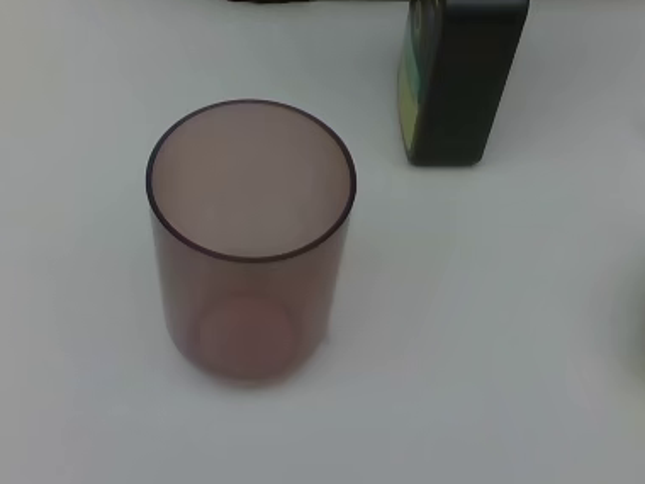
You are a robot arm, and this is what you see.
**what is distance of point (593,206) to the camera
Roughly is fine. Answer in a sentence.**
It's 50 centimeters away.

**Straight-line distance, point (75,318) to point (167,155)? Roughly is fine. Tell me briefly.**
Roughly 11 centimeters in a straight line.

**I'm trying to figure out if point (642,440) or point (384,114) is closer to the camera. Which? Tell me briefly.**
Going with point (642,440).

